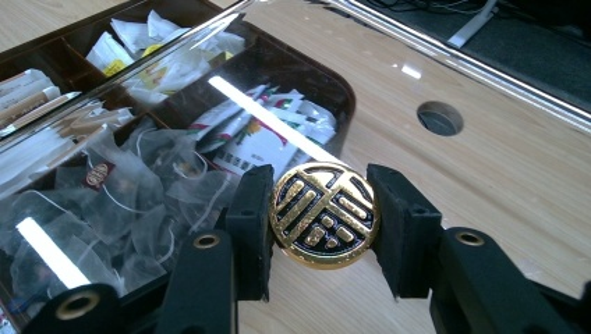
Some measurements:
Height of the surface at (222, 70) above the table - 49 mm
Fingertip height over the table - 136 mm
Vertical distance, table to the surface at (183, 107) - 39 mm
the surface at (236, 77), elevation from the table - 35 mm
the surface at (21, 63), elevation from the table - 55 mm
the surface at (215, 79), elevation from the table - 44 mm
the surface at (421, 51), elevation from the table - 0 mm
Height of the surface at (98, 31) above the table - 54 mm
